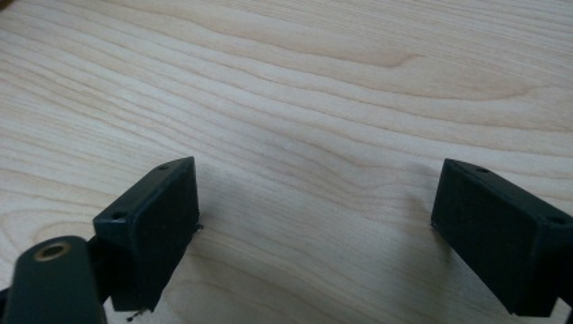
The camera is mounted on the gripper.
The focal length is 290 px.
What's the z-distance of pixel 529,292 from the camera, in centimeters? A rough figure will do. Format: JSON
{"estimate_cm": 6}

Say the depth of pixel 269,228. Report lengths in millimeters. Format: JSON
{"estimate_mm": 101}

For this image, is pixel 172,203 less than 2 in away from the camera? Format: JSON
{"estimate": false}

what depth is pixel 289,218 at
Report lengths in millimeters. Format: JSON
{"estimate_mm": 103}

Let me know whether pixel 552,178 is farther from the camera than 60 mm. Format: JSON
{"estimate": true}

